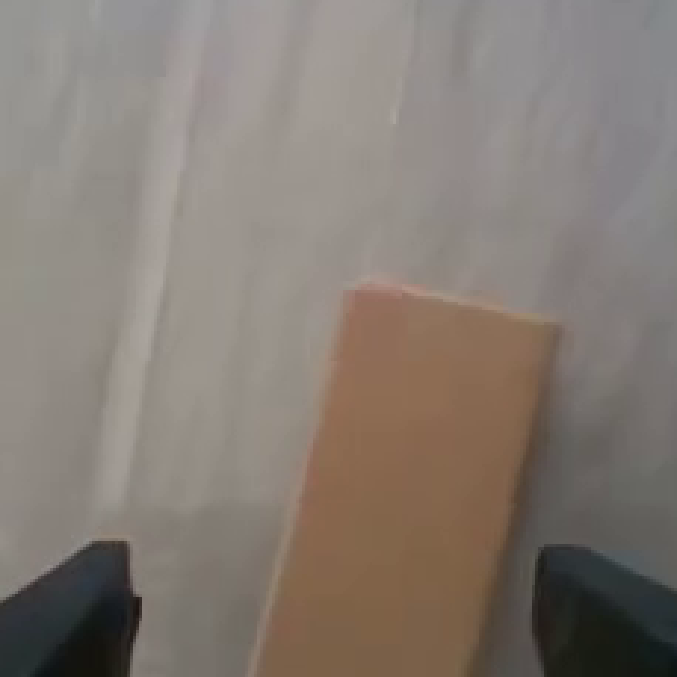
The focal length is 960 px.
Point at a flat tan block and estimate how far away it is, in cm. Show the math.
Pixel: (406, 512)
Endpoints: (300, 489), (507, 542)
Span in the image = sqrt((507 - 300)^2 + (542 - 489)^2) = 214 px
Actual span: about 2.8 cm
Depth = focal length * actual span / span in the image = 960 * 2.8 / 214 = 12.6 cm
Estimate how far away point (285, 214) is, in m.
0.149
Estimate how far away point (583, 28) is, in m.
0.143
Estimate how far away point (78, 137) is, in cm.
15.5
